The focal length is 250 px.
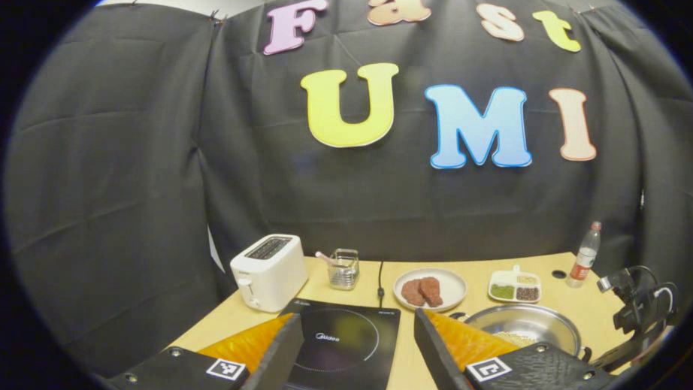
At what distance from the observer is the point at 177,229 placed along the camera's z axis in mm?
803

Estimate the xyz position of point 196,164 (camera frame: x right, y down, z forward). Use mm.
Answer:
(-680, -158, 929)

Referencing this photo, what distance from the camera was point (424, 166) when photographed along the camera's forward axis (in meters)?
0.780

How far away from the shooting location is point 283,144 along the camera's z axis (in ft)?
2.871

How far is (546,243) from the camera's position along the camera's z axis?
69.2 centimetres

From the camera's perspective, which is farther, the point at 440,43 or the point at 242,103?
the point at 242,103

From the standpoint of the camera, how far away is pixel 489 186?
73.5 centimetres

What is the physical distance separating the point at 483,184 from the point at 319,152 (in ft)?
1.973

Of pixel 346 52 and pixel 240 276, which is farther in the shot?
pixel 346 52

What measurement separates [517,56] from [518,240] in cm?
81.5

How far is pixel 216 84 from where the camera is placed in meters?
0.900

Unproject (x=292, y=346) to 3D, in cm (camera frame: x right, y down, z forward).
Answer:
(-3.6, 10.9, 12.2)

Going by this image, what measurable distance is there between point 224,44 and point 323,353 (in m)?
1.426

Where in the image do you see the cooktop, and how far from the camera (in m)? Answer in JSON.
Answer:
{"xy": [340, 351], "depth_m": 0.374}

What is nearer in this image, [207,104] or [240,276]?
[240,276]

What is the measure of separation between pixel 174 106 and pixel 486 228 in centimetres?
138.7

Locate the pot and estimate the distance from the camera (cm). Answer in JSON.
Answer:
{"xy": [540, 318], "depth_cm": 34.9}

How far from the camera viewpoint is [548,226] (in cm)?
68.4

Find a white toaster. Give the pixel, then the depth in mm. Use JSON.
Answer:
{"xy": [269, 270], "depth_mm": 554}

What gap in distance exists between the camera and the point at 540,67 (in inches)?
22.44

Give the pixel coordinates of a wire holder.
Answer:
(345, 267)
